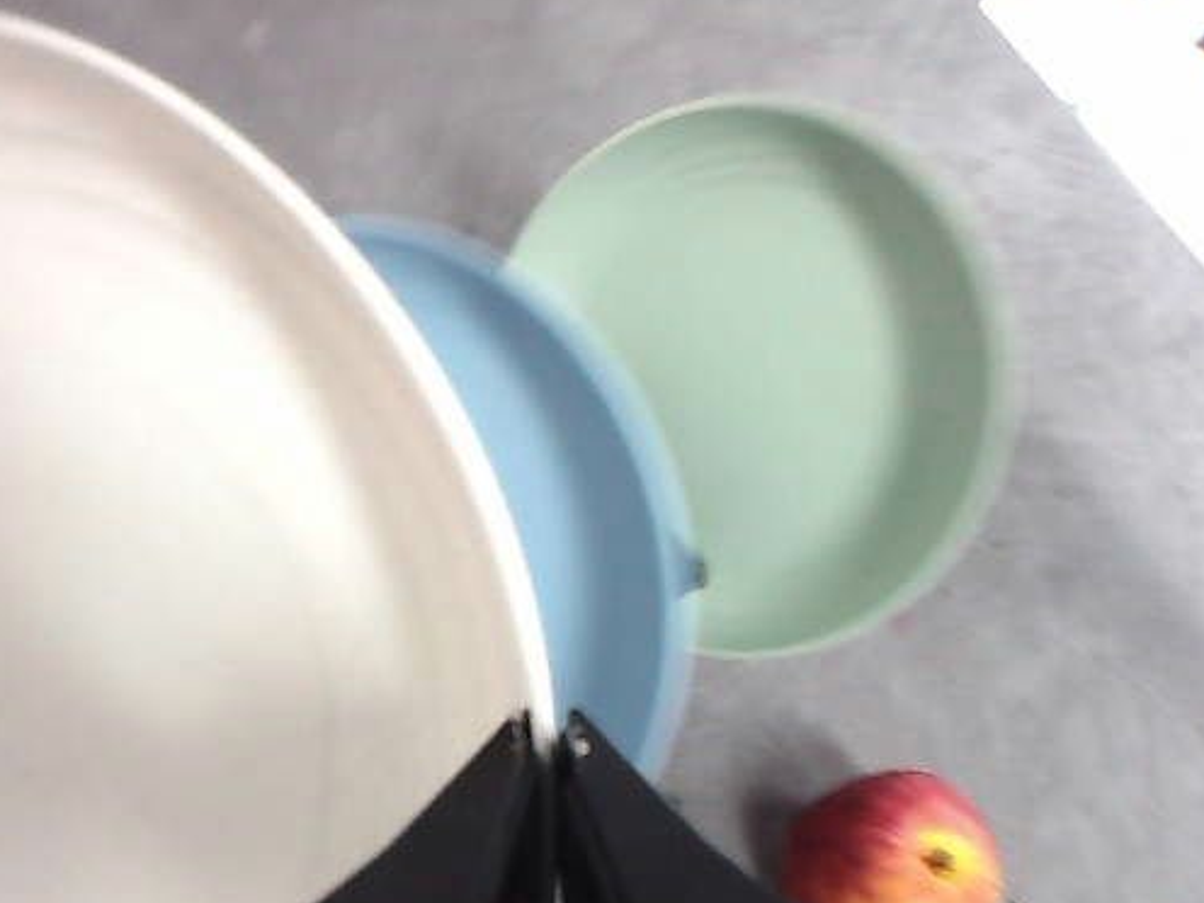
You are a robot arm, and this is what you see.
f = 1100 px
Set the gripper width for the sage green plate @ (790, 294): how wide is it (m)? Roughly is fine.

Approx. 0.13 m

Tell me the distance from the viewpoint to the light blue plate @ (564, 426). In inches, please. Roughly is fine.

Approx. 11 in

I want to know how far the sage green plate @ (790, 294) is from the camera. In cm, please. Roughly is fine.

Approx. 40 cm

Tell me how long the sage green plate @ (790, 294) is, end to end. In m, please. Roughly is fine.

Approx. 0.19 m

